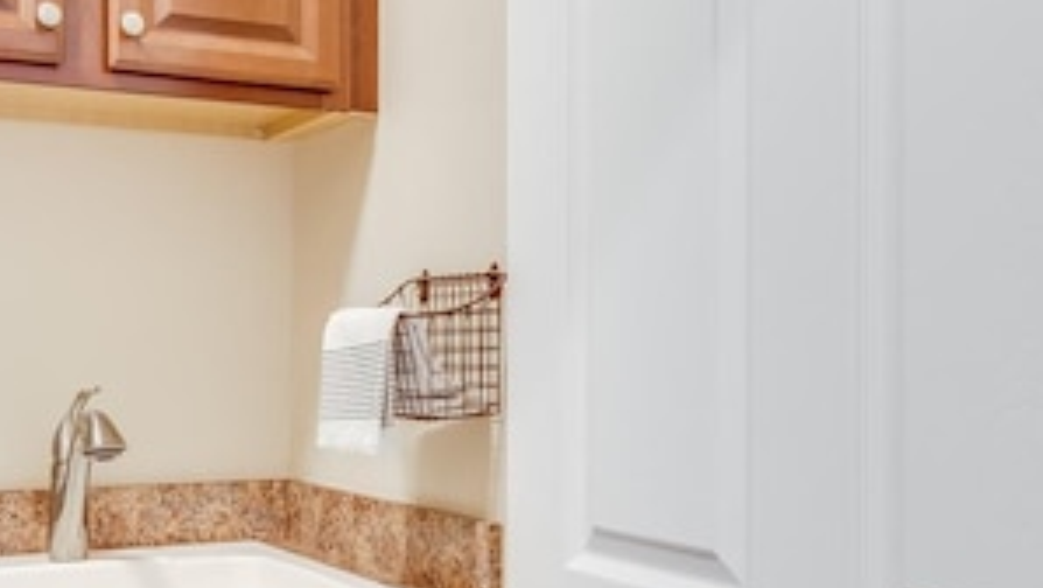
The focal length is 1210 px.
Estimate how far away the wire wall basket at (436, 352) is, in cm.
150.9
